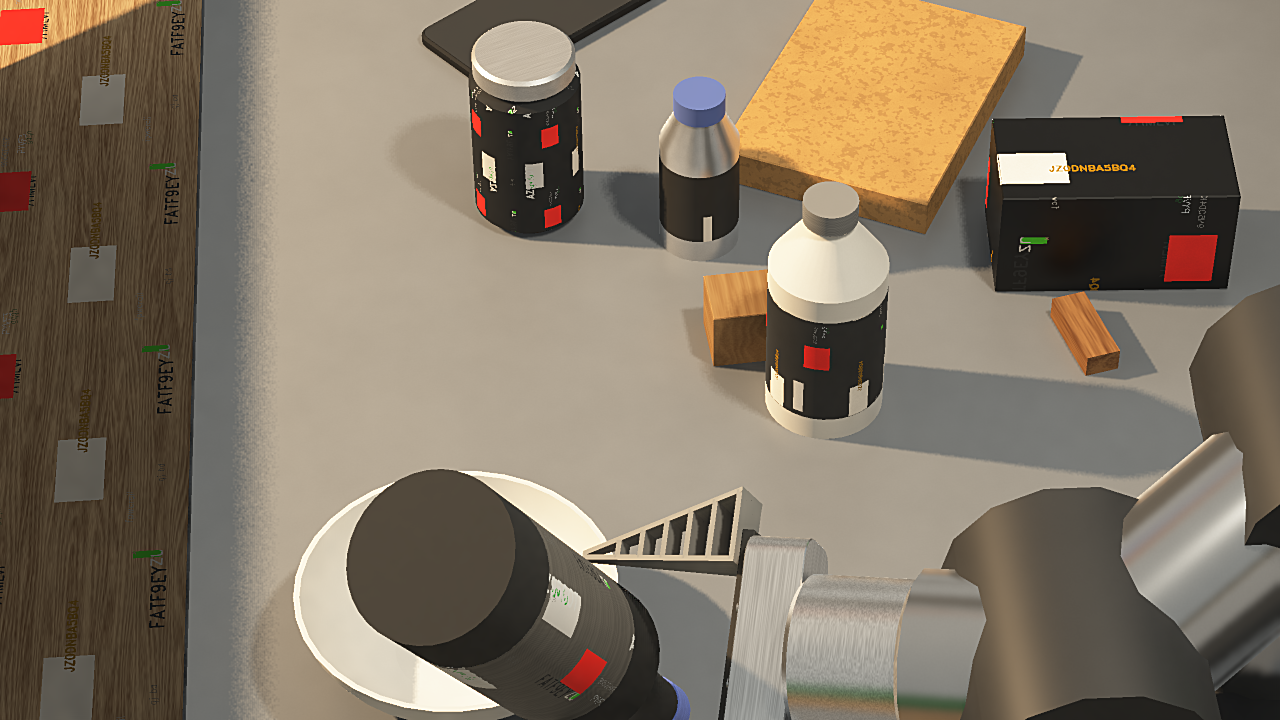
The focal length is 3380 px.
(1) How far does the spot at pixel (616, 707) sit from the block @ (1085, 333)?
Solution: about 0.49 metres
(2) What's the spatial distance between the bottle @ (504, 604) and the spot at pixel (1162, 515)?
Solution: about 0.28 metres
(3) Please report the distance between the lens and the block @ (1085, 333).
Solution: about 1.91 metres
